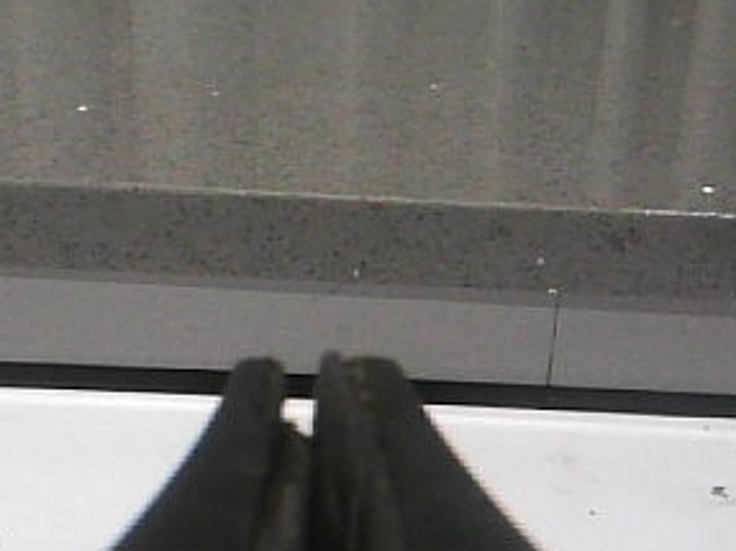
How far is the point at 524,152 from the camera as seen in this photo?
0.599 metres

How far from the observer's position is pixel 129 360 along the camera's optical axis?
0.563m

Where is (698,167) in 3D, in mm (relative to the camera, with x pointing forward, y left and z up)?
(594, -155, 51)

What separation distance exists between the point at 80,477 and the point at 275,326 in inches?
4.32

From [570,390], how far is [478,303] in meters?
0.064

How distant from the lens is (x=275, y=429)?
11.0 centimetres

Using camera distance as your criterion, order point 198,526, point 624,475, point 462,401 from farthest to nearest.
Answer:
1. point 462,401
2. point 624,475
3. point 198,526

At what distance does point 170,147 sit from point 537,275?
177 millimetres

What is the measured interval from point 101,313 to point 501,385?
18.3cm

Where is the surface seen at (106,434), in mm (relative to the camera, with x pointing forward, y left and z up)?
(523, 108, -65)

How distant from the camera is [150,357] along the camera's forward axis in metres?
0.563

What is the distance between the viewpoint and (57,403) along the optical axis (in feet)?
1.788

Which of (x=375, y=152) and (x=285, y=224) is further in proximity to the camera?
(x=375, y=152)

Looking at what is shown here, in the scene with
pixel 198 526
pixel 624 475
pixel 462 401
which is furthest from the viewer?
pixel 462 401

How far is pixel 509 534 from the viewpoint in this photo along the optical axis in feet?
0.293

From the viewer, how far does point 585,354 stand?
56.4 centimetres

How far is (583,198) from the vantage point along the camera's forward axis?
0.542 m

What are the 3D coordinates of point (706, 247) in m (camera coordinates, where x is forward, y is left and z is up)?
(0.537, -0.142, 0.012)

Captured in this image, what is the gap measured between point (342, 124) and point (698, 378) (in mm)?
207

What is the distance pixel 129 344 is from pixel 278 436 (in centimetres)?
46.1

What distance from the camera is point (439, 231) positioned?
0.533 meters

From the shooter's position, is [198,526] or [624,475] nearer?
[198,526]

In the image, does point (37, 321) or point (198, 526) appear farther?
point (37, 321)
